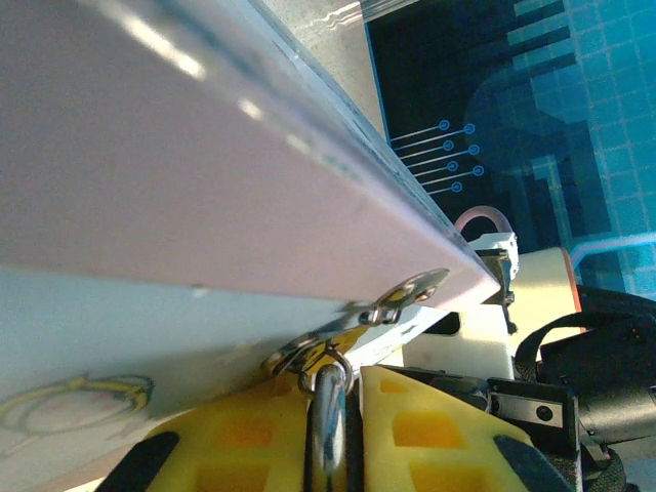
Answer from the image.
In this image, which is closer: the padlock at pixel [328, 410] or the surface at [478, 405]?
(A) the padlock at pixel [328, 410]
(B) the surface at [478, 405]
Answer:
(A) the padlock at pixel [328, 410]
Under 2.5 inches from the camera, the surface at [394, 376]?
(A) No
(B) Yes
Answer:
(A) No
What's the distance to the surface at [617, 173] from the camera position?
(A) 70.2 inches
(B) 40.2 inches
(C) 23.0 inches
(D) 13.1 inches
Answer:
(C) 23.0 inches
The surface at [365, 448] is it farther from camera than the surface at [547, 264]?
(A) No
(B) Yes
Answer:
(A) No
